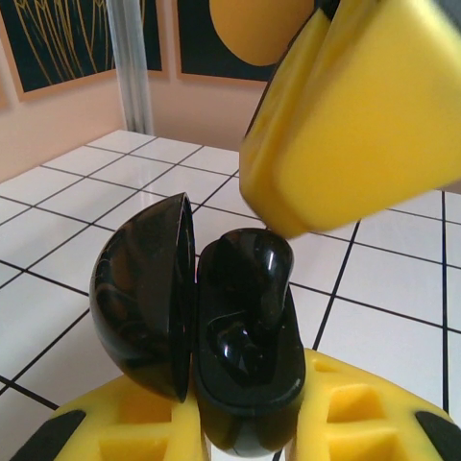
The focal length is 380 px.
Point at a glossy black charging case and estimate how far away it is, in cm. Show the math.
Pixel: (230, 319)
Edge pixels: (157, 392), (281, 237)
Apparent span = √((281 − 157)² + (392 − 237)²) = 198 px
Physical span ≈ 3.6 cm
Depth = focal length × physical span / apparent span = 380 × 3.6 / 198 = 6.9 cm
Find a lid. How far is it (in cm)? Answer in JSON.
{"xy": [141, 287], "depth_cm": 6.5}
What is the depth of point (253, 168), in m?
0.079
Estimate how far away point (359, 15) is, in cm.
6.2
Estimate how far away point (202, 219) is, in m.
0.481
